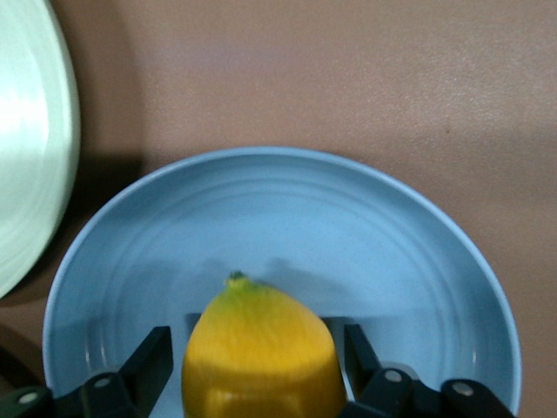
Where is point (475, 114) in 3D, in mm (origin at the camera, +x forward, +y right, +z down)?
(136, 79, -39)

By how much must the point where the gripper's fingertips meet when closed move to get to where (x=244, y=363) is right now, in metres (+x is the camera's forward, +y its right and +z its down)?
(-0.057, -0.001, -0.011)

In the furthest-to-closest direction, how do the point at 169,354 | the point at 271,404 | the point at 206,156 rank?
the point at 169,354, the point at 206,156, the point at 271,404

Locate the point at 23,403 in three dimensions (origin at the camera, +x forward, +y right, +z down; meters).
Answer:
(0.095, -0.073, 0.055)

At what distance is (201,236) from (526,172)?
0.14m

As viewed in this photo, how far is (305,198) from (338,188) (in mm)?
14

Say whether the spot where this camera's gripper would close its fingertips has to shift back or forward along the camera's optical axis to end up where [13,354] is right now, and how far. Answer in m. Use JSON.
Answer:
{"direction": "forward", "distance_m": 0.019}

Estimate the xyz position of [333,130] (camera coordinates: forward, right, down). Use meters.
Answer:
(0.142, 0.022, -0.034)

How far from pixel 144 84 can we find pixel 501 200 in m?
0.16

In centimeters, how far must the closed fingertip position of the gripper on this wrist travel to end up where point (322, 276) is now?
4.5

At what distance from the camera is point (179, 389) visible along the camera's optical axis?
0.557ft

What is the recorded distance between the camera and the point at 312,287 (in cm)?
15.1

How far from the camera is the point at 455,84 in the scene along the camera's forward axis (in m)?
0.13

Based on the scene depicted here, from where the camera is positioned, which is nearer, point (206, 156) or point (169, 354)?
point (206, 156)

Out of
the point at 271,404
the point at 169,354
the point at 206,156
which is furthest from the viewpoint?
the point at 169,354

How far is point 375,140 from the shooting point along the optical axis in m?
0.14

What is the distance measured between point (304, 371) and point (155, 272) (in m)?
0.08

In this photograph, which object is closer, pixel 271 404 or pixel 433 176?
pixel 271 404

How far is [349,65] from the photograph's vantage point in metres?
0.14

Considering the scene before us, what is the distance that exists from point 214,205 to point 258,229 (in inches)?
0.85

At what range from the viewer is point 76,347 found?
152mm

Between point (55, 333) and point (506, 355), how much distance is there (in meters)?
0.18

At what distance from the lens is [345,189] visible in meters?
0.13

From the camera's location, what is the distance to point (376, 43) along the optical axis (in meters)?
0.13

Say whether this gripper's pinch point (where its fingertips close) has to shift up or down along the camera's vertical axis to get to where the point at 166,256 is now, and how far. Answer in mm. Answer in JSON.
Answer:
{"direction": "up", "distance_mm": 39}

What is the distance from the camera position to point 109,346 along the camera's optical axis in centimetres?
16.0
